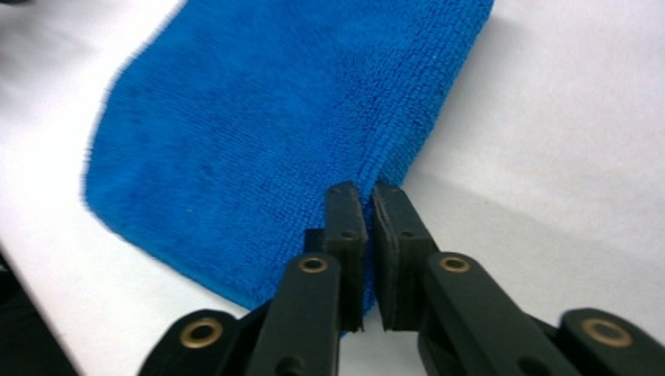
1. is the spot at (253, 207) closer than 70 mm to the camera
No.
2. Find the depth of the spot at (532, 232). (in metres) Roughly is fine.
0.11 m.
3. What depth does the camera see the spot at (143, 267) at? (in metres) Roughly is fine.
0.15 m.
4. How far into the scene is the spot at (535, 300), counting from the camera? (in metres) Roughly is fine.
0.10 m.
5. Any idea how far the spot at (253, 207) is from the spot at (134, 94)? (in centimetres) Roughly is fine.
10 cm.
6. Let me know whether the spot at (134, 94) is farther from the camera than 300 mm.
No.
